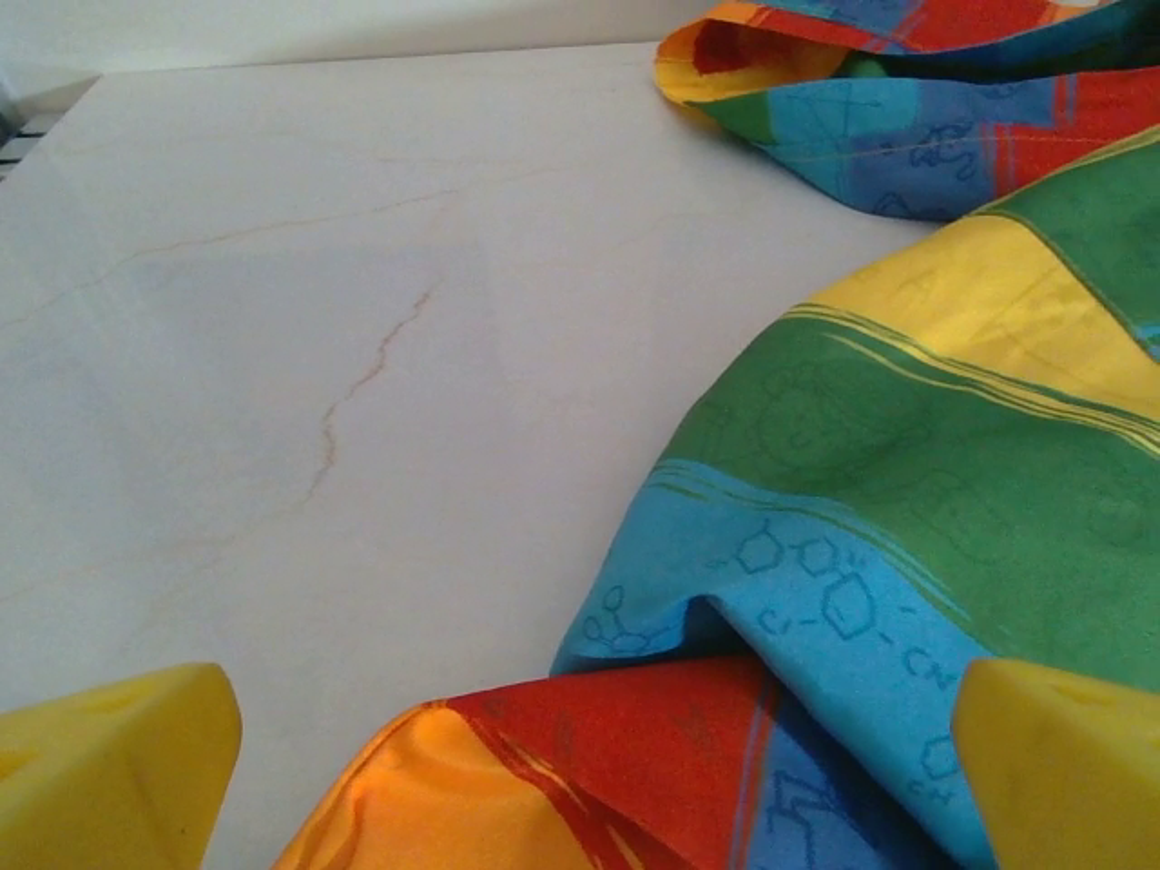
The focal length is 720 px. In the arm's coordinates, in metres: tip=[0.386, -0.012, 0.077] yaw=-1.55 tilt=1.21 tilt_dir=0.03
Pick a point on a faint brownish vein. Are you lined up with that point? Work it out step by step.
Faint brownish vein: pixel (345, 403)
Where the gripper would land if lowered vertically: (596, 785)
Offset right in the image ≈ -0.077 m
Offset up in the image ≈ 0.123 m
Image right, in the arm's axes = (cos(yaw), sin(yaw)) = (cos(-1.55), sin(-1.55)) = (0.021, -1.000)
Image up, in the arm's axes = (-sin(yaw), cos(yaw)) = (1.000, 0.021)
Move = offset right × image right + offset up × image up = -0.077 × (0.021, -1.000) + 0.123 × (1.000, 0.021) = (0.121, 0.080) m
Target = tip + move = (0.386, -0.012) + (0.121, 0.080) = (0.507, 0.068) m
Length of the move = √(0.121² + 0.080²) = 0.145 m
Lined up (within 0.02 m)? 0.145 ≥ 0.02, so no
